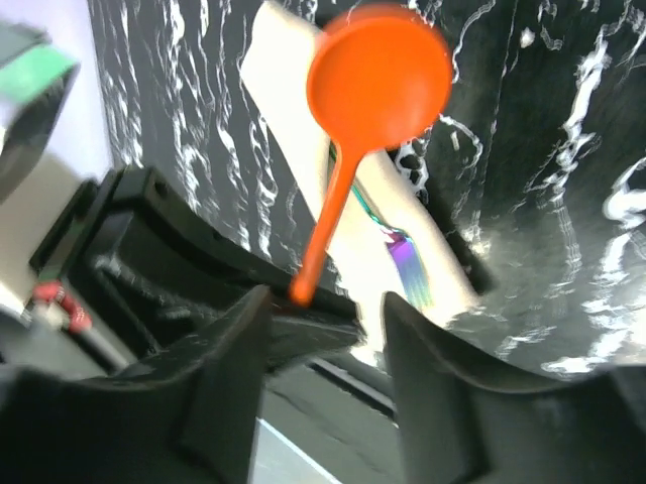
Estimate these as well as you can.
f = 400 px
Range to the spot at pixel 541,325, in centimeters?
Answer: approximately 24.2 centimeters
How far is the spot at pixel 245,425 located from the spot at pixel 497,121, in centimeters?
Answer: approximately 21.1 centimeters
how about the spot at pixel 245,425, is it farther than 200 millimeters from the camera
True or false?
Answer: false
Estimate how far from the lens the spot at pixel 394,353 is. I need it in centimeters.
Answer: approximately 11.9 centimeters
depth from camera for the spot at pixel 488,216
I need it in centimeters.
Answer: approximately 24.7 centimeters
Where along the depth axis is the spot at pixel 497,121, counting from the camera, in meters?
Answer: approximately 0.230 meters
